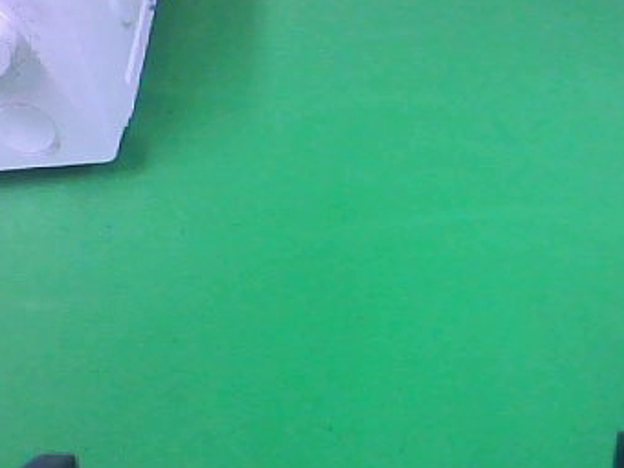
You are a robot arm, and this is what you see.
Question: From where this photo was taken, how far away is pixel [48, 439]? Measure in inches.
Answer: 16.8 in

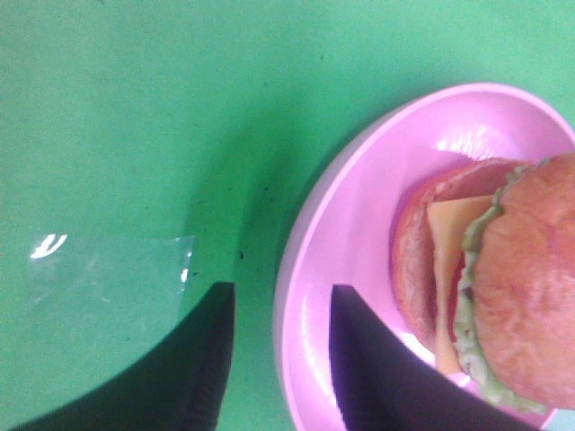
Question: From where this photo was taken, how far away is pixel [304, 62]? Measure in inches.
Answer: 7.9 in

